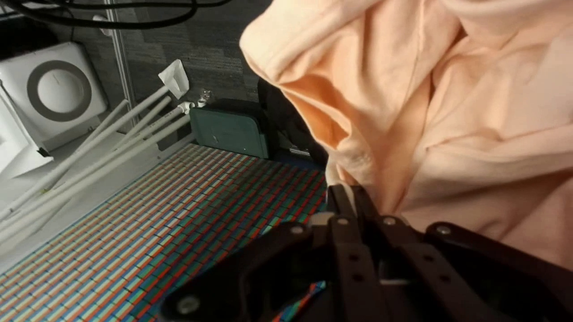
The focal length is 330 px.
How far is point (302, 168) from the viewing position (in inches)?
49.68

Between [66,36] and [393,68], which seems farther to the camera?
[66,36]

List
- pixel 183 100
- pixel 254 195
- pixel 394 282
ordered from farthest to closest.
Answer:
pixel 183 100
pixel 254 195
pixel 394 282

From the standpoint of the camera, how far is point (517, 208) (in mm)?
159

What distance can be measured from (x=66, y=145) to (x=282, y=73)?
2.011m

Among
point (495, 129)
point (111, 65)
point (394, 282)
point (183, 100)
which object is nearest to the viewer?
point (394, 282)

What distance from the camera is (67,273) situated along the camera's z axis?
0.964 m

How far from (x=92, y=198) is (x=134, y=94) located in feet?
2.524

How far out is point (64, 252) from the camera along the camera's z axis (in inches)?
41.11

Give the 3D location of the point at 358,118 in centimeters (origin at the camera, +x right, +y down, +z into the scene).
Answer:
(3.7, -2.3, 17.3)

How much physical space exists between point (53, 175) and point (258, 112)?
94.8 cm

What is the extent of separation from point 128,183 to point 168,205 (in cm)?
28.6

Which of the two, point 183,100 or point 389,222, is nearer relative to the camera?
point 389,222

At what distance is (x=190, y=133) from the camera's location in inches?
62.66

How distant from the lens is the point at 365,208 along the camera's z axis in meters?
0.145

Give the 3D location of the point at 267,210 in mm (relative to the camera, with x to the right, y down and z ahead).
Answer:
(-69, 157, 1082)

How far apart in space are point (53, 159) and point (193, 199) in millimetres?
1001

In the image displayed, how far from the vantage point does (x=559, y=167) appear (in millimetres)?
145

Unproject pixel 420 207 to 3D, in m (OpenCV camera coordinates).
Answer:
(0.070, 0.024, 0.175)

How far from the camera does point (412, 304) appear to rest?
8.7cm

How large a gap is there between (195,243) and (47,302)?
0.406 m

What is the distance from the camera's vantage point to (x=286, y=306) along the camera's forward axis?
0.117 metres

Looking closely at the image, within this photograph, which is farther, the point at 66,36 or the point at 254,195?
the point at 66,36
